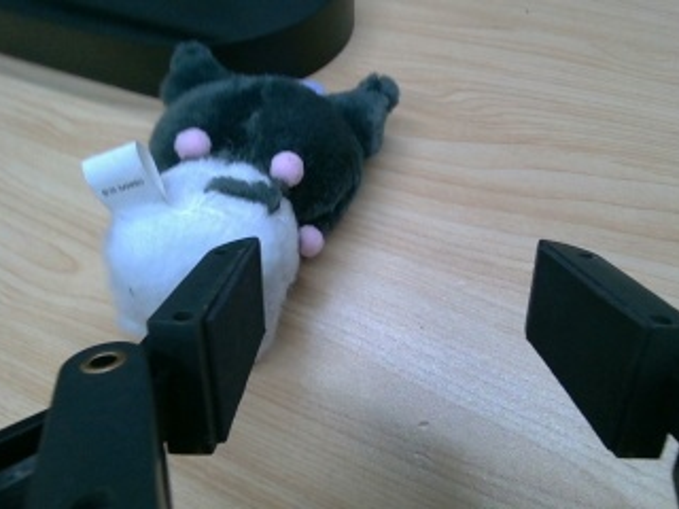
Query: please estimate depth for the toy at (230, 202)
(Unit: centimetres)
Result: ~12.2 cm
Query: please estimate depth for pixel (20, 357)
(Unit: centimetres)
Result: ~15.2 cm
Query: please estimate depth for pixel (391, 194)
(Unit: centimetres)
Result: ~18.9 cm
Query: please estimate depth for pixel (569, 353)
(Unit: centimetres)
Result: ~8.6 cm
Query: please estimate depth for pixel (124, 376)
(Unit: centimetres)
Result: ~6.3 cm
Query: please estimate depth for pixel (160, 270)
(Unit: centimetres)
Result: ~11.5 cm
